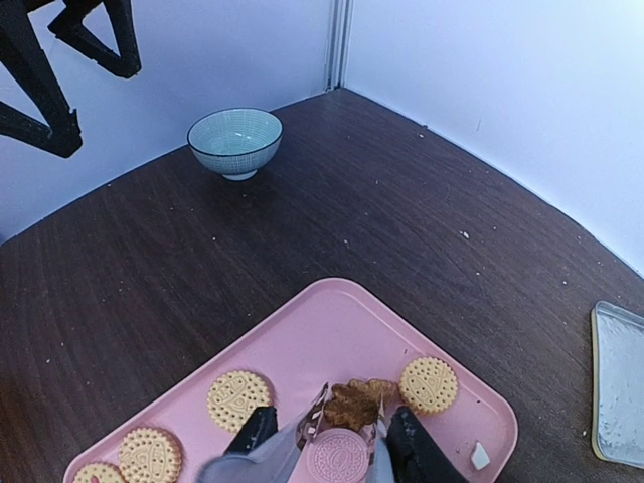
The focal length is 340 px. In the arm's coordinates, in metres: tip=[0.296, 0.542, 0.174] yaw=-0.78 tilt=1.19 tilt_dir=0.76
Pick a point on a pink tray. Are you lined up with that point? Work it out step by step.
Pink tray: at (334, 334)
Where the gripper would land if lowered vertically: (317, 469)
Error right in the picture ≈ 0.013 m
Error up in the picture ≈ 0.110 m
Picture right, in the arm's axes = (cos(yaw), sin(yaw)) = (cos(-0.78), sin(-0.78)) = (0.711, -0.703)
Picture up, in the arm's axes = (-sin(yaw), cos(yaw)) = (0.703, 0.711)
Move = error right × picture right + error up × picture up = 0.013 × (0.711, -0.703) + 0.110 × (0.703, 0.711) = (0.087, 0.069) m
New position = tip + move = (0.296, 0.542) + (0.087, 0.069) = (0.383, 0.611) m
Length of the move = √(0.087² + 0.069²) = 0.111 m
Lined up (within 0.02 m)? 0.111 ≥ 0.02, so no
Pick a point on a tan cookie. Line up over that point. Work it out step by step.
Tan cookie: at (237, 391)
Where the gripper would land if lowered vertically: (317, 469)
Error right in the picture ≈ -0.058 m
Error up in the picture ≈ 0.053 m
Picture right, in the arm's axes = (cos(yaw), sin(yaw)) = (cos(-0.78), sin(-0.78)) = (0.711, -0.703)
Picture up, in the arm's axes = (-sin(yaw), cos(yaw)) = (0.703, 0.711)
Move = error right × picture right + error up × picture up = -0.058 × (0.711, -0.703) + 0.053 × (0.703, 0.711) = (-0.004, 0.078) m
New position = tip + move = (0.296, 0.542) + (-0.004, 0.078) = (0.292, 0.620) m
Length of the move = √((-0.004)² + 0.078²) = 0.078 m
Lined up before the move (within 0.02 m)? 0.078 ≥ 0.02, so no
